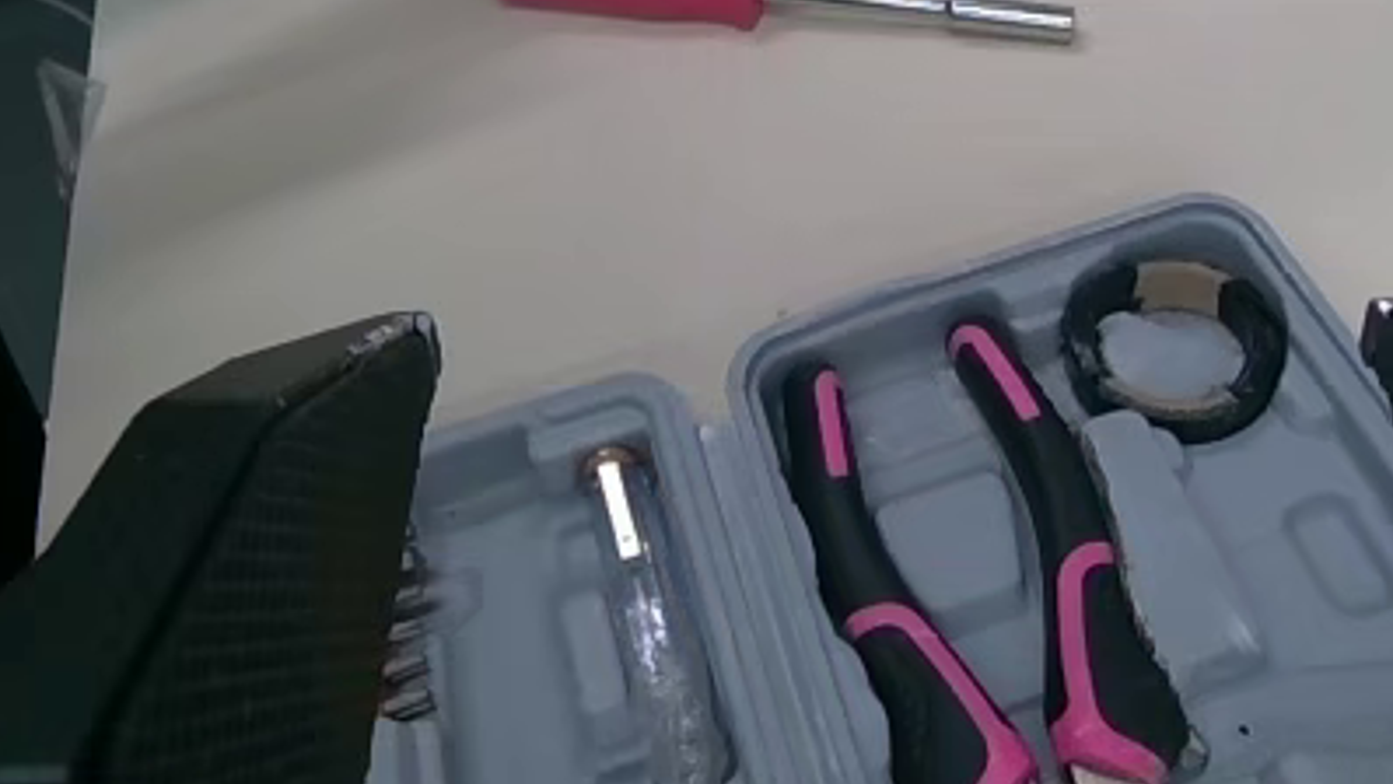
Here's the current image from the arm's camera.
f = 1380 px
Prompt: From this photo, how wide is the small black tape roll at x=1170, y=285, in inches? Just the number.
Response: 1.8

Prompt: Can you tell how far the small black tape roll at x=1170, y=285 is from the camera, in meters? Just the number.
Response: 0.292

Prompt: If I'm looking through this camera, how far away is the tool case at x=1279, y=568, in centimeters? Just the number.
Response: 24.9

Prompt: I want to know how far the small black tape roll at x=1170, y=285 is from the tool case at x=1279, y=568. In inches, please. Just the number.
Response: 2.6

